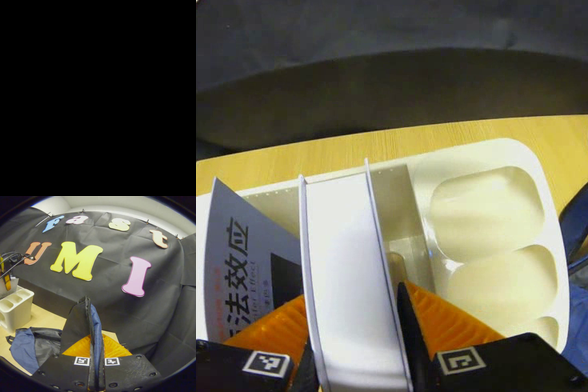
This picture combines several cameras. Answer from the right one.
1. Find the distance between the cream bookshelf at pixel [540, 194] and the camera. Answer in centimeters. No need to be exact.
I'd estimate 18 centimeters.
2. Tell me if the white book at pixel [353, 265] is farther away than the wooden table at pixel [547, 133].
Nope.
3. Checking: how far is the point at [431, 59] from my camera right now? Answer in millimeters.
The point at [431, 59] sits about 302 millimeters away.
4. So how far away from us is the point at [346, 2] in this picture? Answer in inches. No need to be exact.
Maybe 9 inches.
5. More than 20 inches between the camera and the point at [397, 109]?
Nope.
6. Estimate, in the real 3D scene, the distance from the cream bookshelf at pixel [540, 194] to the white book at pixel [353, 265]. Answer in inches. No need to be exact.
Close to 6 inches.
